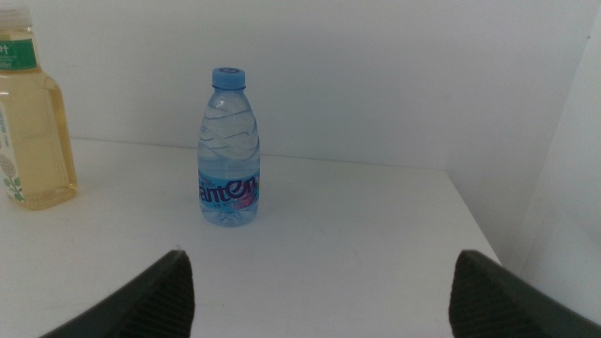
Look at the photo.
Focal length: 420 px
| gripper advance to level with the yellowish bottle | 31.4 centimeters. |
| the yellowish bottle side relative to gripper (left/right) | Left. |
